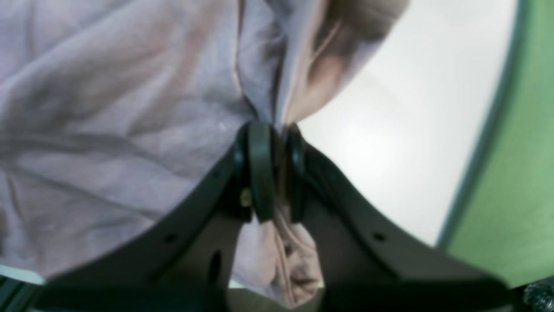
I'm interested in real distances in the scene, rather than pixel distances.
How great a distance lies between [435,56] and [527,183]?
15.7cm

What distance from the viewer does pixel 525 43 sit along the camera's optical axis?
6.81 inches

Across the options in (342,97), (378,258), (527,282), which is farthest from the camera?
(527,282)

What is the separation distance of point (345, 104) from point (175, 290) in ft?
0.496

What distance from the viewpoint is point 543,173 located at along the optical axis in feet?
0.698

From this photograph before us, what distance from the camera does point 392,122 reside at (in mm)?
173

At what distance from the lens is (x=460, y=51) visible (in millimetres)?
167

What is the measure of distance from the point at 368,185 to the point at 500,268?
0.189 meters

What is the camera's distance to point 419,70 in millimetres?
165

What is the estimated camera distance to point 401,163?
0.605ft

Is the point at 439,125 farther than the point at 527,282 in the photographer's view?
No

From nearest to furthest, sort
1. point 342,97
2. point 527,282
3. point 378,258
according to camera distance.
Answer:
point 378,258 → point 342,97 → point 527,282

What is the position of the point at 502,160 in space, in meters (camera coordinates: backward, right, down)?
(-0.199, 0.191, 0.004)

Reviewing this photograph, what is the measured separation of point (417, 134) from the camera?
17.9 cm

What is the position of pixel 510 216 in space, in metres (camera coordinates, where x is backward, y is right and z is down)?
(-0.219, 0.218, 0.056)

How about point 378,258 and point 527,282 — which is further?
point 527,282

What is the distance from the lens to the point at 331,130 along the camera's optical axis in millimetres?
167

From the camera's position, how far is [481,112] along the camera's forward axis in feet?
0.601

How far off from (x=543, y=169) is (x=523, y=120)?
6.0 cm

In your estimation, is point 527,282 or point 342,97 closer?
point 342,97

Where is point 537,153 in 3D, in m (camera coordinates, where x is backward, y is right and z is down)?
(-0.205, 0.228, -0.002)

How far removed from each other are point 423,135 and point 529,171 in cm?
12.2

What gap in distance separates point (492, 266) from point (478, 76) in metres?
0.192
